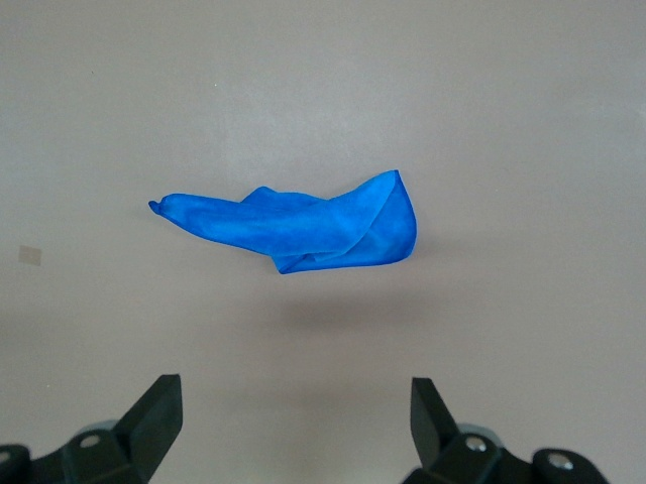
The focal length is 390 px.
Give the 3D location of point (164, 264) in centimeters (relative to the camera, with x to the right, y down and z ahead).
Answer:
(-22.3, 2.9, 53.8)

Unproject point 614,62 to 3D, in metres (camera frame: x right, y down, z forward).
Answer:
(0.372, -0.234, 0.499)

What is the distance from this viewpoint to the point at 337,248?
1.662ft

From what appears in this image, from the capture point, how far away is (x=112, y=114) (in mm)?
505

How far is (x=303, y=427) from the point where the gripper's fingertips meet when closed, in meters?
0.464

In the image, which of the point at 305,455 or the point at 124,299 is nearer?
the point at 124,299

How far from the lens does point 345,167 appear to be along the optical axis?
1.708ft

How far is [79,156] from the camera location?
51.3 cm

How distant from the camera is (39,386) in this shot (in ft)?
1.846

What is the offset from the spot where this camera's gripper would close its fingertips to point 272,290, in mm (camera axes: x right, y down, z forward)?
(-64, 6, 382)

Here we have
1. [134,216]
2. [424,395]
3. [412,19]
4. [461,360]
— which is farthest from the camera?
[461,360]

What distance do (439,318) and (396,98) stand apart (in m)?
0.306

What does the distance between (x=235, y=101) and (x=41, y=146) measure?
264mm

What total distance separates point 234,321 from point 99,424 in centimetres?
26.1

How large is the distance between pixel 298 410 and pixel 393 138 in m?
0.409

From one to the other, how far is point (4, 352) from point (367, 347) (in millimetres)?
520

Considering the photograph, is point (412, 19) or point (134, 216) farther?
point (134, 216)

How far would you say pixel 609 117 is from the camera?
510 millimetres

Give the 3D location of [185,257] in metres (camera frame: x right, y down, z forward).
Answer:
(-0.193, 0.019, 0.537)

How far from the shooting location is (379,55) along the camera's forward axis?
1.628ft

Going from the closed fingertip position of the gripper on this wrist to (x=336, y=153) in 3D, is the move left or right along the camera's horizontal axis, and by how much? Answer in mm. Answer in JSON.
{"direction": "right", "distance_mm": 25}

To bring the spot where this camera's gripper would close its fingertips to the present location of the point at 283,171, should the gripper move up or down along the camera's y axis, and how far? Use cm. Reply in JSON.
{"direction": "up", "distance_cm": 15.5}

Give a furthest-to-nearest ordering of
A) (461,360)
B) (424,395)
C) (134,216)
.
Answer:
(461,360) > (134,216) > (424,395)

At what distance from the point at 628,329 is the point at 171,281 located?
0.653 m

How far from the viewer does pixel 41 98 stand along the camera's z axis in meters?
0.501

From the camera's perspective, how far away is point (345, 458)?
1.915 feet
